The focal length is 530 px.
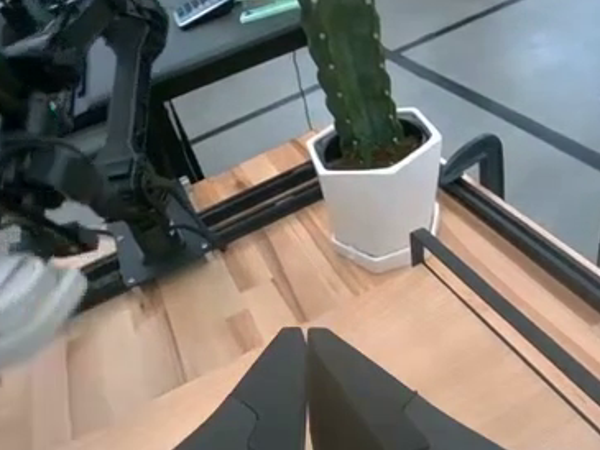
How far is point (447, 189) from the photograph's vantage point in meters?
0.70

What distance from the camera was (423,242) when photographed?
39.8 cm

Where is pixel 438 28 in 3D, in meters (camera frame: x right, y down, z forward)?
(0.798, -1.144, 3.237)

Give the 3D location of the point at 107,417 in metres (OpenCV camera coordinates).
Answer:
(-0.210, 0.211, 0.558)

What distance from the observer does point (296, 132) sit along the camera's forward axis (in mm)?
2609

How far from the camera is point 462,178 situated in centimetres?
70.6

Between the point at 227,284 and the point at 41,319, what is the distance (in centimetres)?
30.3

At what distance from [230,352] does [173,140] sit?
533 mm

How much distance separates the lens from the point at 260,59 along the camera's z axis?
98.6cm

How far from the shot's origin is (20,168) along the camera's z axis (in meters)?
0.44

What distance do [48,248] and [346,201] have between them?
0.30m

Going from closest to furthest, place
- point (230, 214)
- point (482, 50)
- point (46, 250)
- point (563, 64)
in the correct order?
1. point (46, 250)
2. point (230, 214)
3. point (563, 64)
4. point (482, 50)

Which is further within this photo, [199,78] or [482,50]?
[482,50]

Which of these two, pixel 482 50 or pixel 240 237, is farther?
pixel 482 50

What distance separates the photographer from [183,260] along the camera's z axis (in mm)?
700

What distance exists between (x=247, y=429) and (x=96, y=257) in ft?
2.52

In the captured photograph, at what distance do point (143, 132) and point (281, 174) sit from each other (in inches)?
8.67

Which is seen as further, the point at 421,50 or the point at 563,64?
the point at 421,50

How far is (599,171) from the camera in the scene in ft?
6.55

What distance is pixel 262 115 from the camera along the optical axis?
2.84m

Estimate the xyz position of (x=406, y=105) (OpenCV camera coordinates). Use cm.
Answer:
(51.3, -57.8, 267.6)

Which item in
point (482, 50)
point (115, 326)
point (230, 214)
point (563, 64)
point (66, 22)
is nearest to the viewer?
point (66, 22)

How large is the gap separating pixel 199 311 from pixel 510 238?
0.37 m
